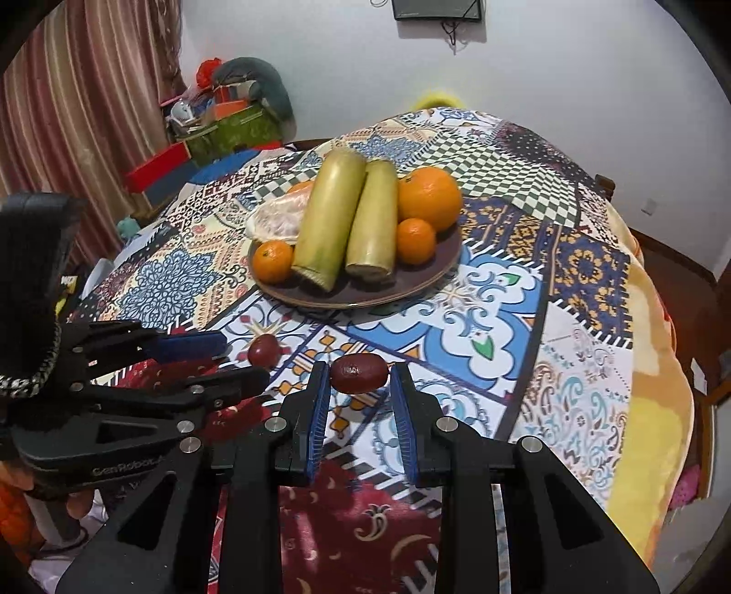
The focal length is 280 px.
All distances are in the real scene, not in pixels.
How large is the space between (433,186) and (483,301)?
0.10 m

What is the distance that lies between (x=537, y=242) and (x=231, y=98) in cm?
173.6

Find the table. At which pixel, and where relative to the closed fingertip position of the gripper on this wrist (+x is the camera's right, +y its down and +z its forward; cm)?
(589, 320), offset (19.1, -2.3, 4.6)

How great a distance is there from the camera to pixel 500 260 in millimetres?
219

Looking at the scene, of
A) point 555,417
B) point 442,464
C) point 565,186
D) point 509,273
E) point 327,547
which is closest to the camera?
point 442,464

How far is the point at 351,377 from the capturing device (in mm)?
120

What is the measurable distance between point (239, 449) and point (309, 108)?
1.76 m

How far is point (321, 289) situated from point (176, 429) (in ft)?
0.50

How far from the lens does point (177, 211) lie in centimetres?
39.4

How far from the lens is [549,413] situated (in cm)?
13.2

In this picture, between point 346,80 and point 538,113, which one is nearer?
point 538,113

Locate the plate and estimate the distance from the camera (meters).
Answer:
(411, 279), 0.204 meters

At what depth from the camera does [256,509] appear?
0.155ft

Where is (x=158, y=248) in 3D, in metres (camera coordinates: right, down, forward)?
(-0.300, -0.084, 0.347)

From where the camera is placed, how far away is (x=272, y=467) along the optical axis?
6.3 centimetres

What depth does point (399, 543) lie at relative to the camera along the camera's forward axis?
9.4 cm

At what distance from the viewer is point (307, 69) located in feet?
3.77

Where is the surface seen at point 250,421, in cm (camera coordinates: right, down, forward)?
(-6.2, 6.8, 14.7)

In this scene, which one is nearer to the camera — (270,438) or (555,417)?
(270,438)
